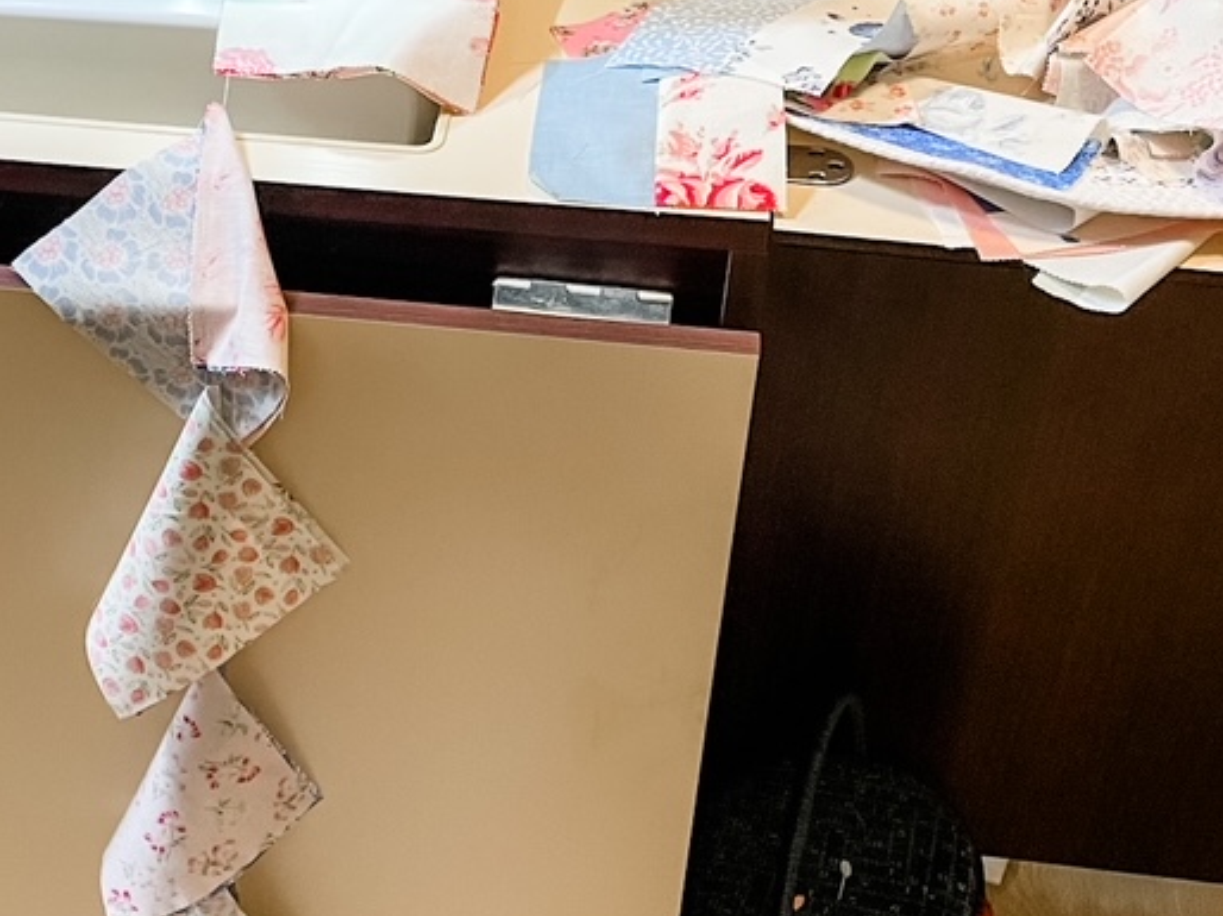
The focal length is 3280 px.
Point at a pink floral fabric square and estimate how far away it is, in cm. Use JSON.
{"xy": [203, 569], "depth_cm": 180.7}
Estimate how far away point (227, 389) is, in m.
1.764
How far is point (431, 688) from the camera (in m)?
1.889
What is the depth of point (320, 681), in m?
1.896
